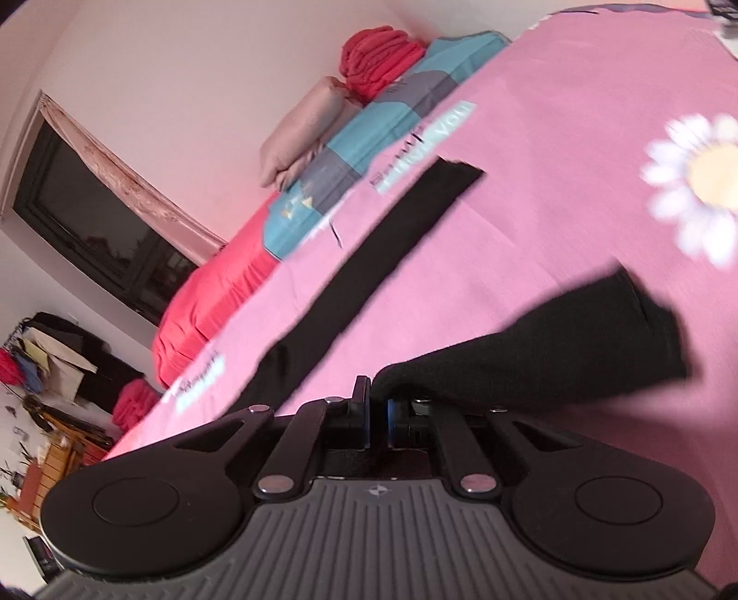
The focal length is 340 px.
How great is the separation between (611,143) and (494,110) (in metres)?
0.20

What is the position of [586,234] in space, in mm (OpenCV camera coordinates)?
(136, -42, 192)

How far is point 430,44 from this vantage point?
1170mm

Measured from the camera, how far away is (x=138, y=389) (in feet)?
6.32

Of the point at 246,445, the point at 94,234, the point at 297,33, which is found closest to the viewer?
the point at 246,445

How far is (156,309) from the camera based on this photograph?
212.6 centimetres

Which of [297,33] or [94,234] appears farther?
[94,234]

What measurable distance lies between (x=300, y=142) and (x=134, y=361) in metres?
1.91

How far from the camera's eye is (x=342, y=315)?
1.219 ft

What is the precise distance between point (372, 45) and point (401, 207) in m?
1.18

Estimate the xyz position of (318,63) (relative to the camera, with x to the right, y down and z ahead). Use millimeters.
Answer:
(-268, -1073, 1286)

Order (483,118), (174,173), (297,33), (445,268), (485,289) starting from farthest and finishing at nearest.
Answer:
(174,173), (297,33), (483,118), (445,268), (485,289)

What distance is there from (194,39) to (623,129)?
1710mm

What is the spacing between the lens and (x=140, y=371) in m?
2.01

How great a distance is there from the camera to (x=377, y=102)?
43.54 inches

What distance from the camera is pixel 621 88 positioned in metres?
0.22

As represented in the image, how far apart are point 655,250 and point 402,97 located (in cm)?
100.8

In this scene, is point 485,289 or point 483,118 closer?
point 485,289

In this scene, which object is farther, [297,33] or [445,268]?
[297,33]

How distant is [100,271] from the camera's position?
1790mm

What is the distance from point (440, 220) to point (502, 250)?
102mm

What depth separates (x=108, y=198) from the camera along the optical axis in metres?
1.61

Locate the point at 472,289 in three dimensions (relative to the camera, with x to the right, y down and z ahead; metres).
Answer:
(0.070, -0.008, 0.248)
